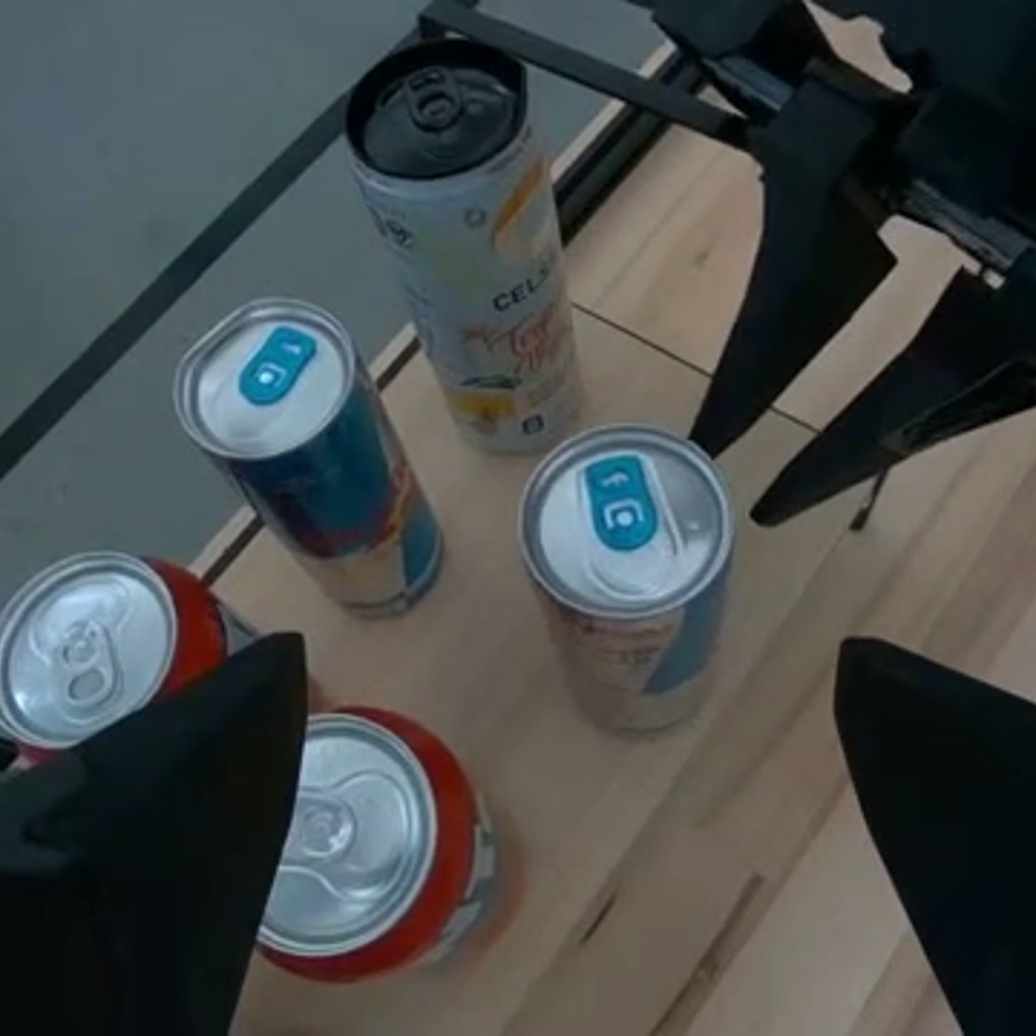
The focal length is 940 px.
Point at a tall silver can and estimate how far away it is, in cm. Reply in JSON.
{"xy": [450, 159], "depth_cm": 25.7}
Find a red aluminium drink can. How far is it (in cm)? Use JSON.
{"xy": [384, 896], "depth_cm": 20.5}
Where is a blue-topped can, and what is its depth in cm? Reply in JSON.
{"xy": [283, 415], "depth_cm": 25.2}
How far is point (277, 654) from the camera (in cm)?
9.4
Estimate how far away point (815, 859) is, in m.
0.35
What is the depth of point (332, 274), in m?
1.62
